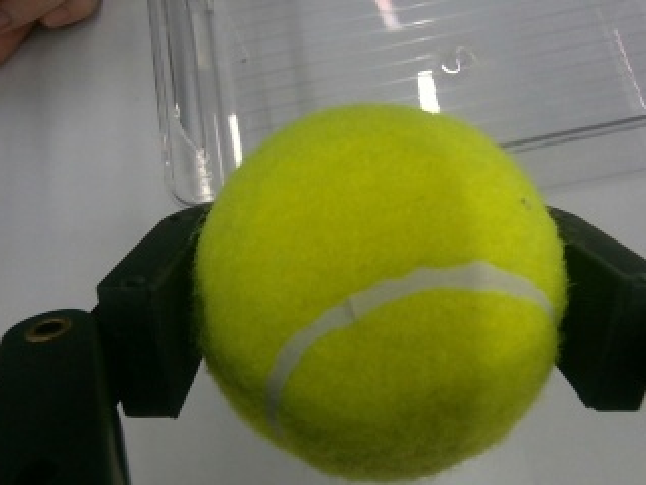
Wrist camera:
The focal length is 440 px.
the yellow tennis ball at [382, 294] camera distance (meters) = 0.06
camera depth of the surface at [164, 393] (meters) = 0.07
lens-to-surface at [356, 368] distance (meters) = 0.06
